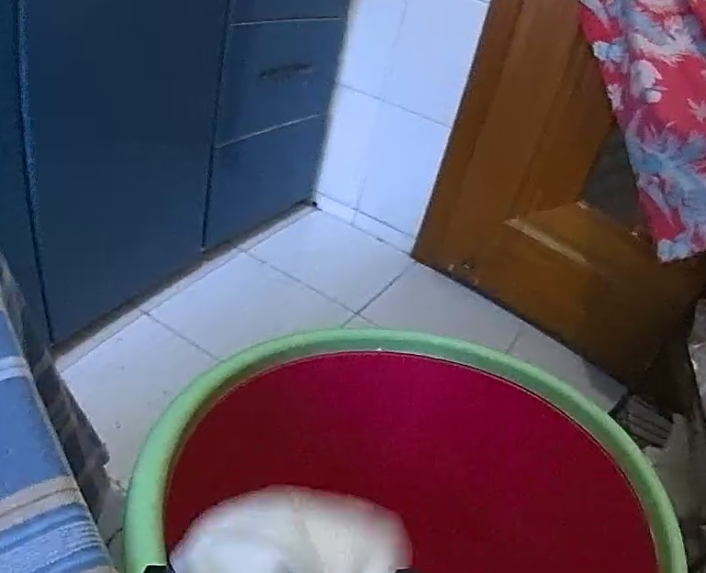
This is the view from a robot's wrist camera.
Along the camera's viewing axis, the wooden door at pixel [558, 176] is 109.6 centimetres out.
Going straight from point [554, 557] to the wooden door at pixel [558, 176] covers 94.3 centimetres.
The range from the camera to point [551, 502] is 29.7 centimetres.
